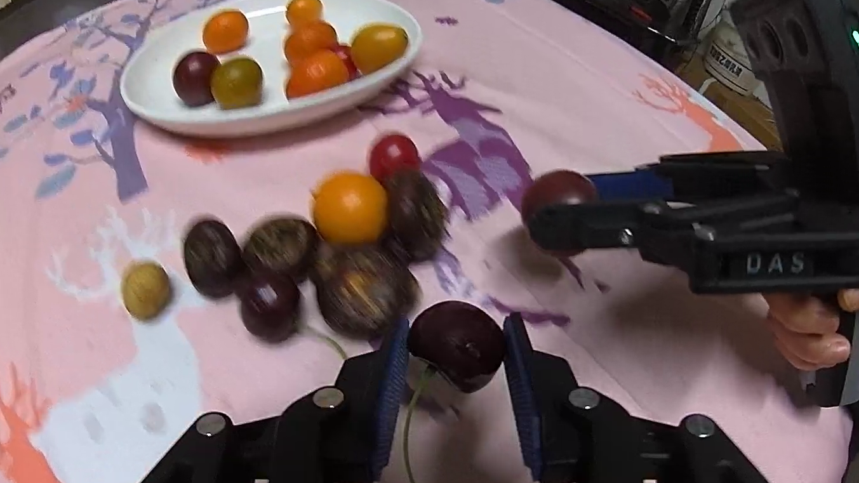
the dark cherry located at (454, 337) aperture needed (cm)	2.9
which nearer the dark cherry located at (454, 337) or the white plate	dark cherry
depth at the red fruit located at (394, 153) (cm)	20.4
